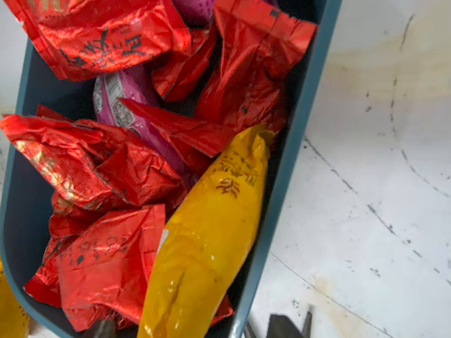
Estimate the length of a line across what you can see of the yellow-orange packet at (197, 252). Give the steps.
Actual span ≈ 3.2 cm
Edges: (166, 237), (238, 272)
Span in the image = √((238 − 166)² + (272 − 237)²) = 80 px
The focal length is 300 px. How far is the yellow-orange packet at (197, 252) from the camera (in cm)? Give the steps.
Depth = focal length × actual span / span in the image = 300 × 3.2 / 80 = 12.0 cm
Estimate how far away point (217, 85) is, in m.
0.158
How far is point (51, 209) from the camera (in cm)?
21.5
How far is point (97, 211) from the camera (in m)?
0.181
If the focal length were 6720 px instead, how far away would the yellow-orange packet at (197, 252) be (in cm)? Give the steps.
Depth = focal length × actual span / span in the image = 6720 × 3.2 / 80 = 268.8 cm
